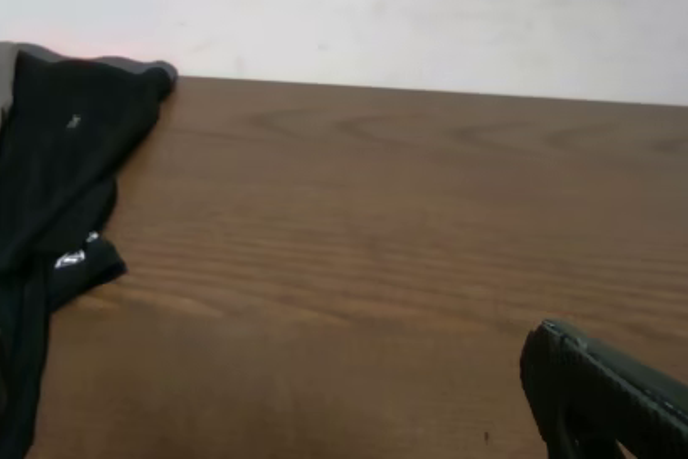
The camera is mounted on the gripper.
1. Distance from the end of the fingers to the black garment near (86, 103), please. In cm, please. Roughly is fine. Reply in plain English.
From the fingertips, the distance to the black garment comes to 44 centimeters.
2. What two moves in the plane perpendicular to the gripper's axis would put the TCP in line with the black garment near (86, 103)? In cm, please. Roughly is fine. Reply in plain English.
The in-plane displacement from the gripper axis to the black garment near (86, 103) amounts to 17 centimeters to the left and 10 centimeters down.
